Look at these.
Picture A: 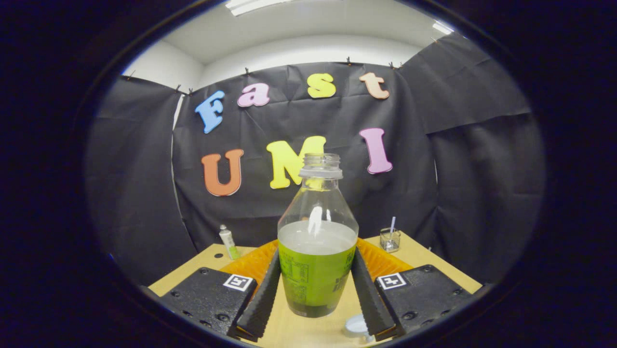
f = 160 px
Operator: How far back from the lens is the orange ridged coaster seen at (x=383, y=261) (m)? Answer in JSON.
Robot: {"estimate_m": 0.089}
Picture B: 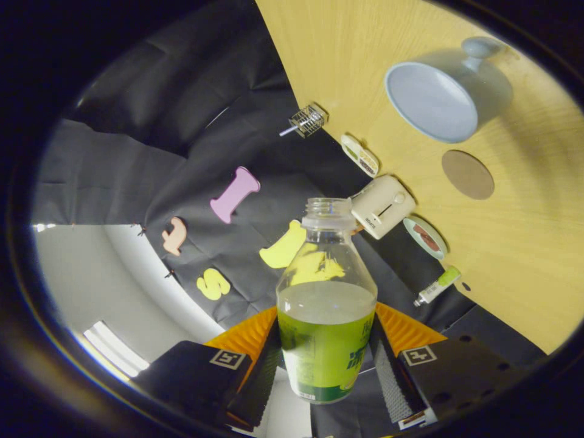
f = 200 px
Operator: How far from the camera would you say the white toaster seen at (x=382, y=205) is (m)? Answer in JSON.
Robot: {"estimate_m": 0.453}
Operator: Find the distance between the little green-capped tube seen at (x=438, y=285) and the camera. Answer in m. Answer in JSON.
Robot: {"estimate_m": 0.502}
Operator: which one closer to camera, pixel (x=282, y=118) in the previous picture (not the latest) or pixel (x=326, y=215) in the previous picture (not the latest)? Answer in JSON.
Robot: {"estimate": "pixel (x=326, y=215) in the previous picture (not the latest)"}
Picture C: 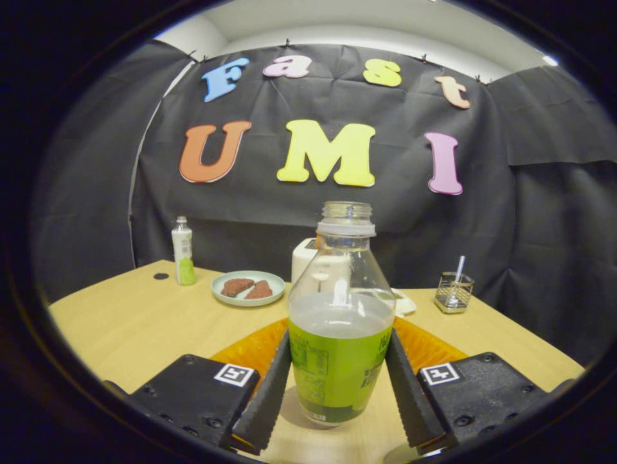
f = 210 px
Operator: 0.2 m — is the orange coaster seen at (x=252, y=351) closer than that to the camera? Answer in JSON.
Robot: {"estimate": true}
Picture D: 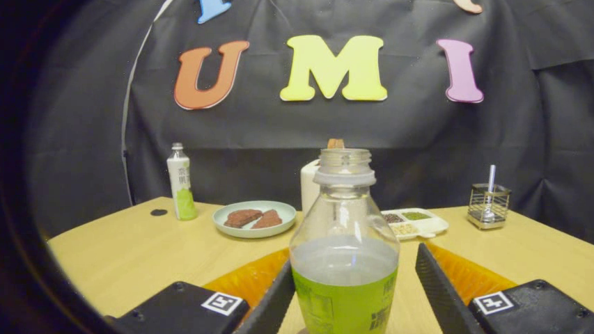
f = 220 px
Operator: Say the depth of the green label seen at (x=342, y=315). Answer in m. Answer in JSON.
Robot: {"estimate_m": 0.098}
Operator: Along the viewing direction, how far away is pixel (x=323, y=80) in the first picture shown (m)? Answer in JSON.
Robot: {"estimate_m": 0.871}
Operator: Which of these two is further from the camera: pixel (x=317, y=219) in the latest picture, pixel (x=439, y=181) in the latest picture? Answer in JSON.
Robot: {"estimate": "pixel (x=439, y=181) in the latest picture"}
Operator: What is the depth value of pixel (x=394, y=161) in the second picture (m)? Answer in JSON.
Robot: {"estimate_m": 0.429}
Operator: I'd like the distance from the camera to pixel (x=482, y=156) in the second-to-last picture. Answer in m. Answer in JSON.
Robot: {"estimate_m": 0.597}
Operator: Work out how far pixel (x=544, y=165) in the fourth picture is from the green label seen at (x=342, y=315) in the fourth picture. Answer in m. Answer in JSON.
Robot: {"estimate_m": 1.025}
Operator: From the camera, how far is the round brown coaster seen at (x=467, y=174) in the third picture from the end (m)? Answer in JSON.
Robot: {"estimate_m": 0.196}
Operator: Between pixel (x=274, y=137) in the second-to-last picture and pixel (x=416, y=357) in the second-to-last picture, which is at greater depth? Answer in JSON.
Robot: {"estimate": "pixel (x=274, y=137) in the second-to-last picture"}
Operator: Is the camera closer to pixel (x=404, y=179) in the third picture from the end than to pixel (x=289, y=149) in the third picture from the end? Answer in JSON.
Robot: {"estimate": true}
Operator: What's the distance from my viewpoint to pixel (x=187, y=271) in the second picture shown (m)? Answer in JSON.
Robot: {"estimate_m": 1.057}
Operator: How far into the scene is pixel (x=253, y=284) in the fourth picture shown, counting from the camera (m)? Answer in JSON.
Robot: {"estimate_m": 0.106}
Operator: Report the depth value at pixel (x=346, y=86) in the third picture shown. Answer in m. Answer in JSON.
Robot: {"estimate_m": 0.664}
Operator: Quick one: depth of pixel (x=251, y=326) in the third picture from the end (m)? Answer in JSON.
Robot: {"estimate_m": 0.102}
